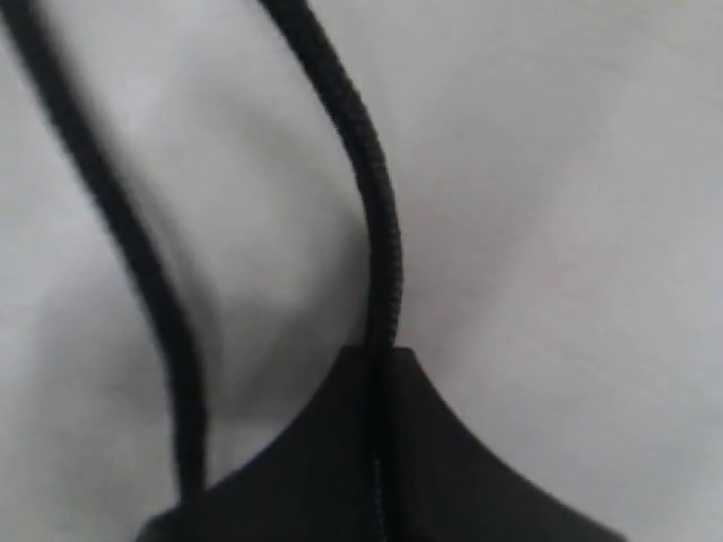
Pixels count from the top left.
The distance from the camera to the spot at pixel (502,236) comes out to 12.0 centimeters.
The distance from the camera to the spot at pixel (357,496) comes out to 6.3 centimeters.
The distance from the camera to the spot at pixel (38,448) comes out to 11.6 centimeters.
The distance from the camera to the spot at pixel (110,479) comes out to 11.9 centimeters.
